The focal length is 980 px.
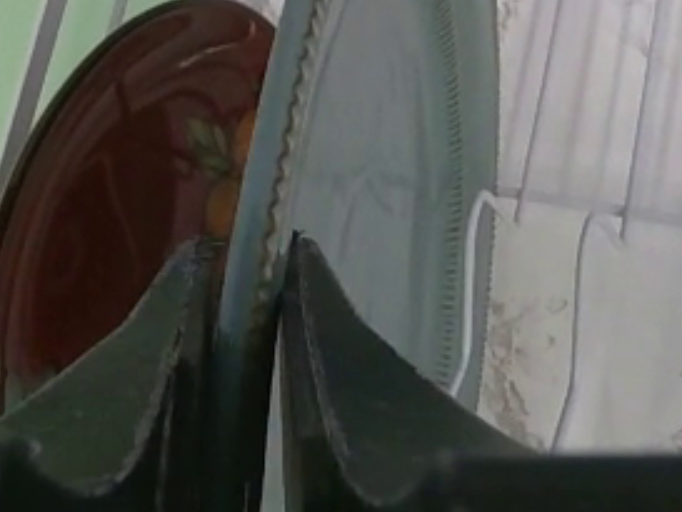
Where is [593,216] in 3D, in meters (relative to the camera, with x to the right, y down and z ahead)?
(0.082, -0.014, 0.330)

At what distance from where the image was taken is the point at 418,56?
0.707 feet

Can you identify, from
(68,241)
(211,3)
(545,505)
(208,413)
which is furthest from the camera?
(211,3)

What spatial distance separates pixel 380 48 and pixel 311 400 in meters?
0.121

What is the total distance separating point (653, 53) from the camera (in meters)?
0.334

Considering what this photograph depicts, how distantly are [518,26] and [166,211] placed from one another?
0.160m

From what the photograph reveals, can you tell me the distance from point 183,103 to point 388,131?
58 mm

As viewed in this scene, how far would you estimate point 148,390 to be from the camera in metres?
0.089

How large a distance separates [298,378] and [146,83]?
14.1 centimetres

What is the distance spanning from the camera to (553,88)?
338 mm

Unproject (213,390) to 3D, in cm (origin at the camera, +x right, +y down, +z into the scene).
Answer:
(-1.5, 1.5, 11.4)

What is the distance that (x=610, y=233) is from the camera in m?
0.329

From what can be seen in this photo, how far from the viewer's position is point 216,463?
113 mm

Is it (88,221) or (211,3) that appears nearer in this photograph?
(88,221)

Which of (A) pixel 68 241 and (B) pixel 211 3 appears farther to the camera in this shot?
(B) pixel 211 3

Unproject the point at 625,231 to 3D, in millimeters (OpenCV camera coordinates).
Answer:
(92, -9, 328)

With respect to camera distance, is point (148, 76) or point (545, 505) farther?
point (148, 76)

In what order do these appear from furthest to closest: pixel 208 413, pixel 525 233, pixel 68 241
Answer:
pixel 525 233, pixel 68 241, pixel 208 413

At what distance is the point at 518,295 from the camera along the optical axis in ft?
1.086

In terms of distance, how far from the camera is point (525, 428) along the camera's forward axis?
12.82 inches

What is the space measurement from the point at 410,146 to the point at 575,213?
12.6cm

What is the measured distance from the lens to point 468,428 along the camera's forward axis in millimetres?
83

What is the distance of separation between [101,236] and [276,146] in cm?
11.4
